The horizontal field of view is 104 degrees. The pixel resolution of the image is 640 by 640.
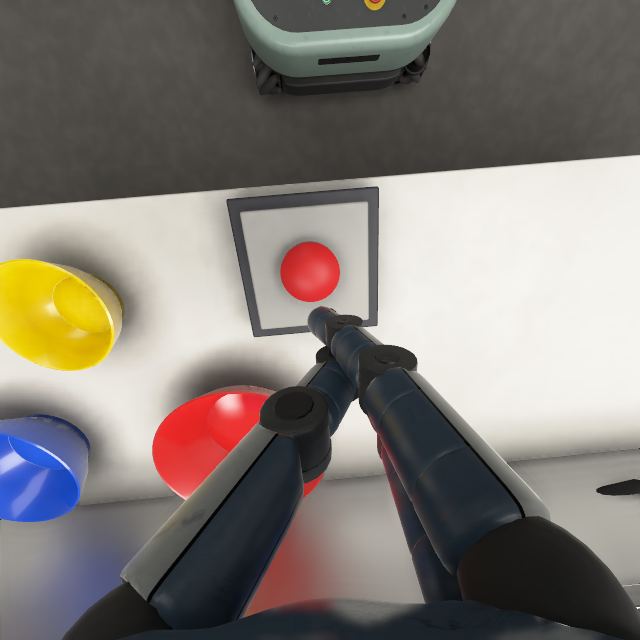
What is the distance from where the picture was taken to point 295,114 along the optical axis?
2.557 ft

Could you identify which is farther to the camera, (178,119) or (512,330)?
(178,119)

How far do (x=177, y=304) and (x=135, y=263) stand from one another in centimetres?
5.1

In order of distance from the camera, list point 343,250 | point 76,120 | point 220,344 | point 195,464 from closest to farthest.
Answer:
point 343,250 → point 220,344 → point 195,464 → point 76,120

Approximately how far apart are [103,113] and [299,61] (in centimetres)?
64.0

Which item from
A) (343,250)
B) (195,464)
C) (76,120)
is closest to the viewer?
(343,250)

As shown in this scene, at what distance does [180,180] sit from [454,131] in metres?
0.92

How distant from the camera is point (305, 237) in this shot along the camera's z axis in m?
0.20

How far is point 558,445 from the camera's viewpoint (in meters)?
0.36

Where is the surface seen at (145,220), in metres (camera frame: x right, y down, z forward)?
(-0.155, -0.089, 0.222)

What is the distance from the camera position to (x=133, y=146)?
31.10 inches

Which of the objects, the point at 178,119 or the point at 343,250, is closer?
the point at 343,250

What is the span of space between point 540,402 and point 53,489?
62.7 cm

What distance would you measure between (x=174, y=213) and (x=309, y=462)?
0.24 m

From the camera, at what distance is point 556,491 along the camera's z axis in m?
0.32

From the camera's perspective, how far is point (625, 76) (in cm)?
78.4

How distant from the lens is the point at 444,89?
77.4 cm

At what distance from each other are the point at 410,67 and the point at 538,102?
48.4 centimetres

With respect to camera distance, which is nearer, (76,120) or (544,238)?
(544,238)

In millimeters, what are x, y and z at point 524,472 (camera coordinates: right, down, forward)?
(285, 213, 349)

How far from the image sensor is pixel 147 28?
0.69 m

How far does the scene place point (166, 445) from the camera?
26.5 cm

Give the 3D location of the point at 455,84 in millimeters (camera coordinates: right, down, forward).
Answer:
(418, -726, 771)
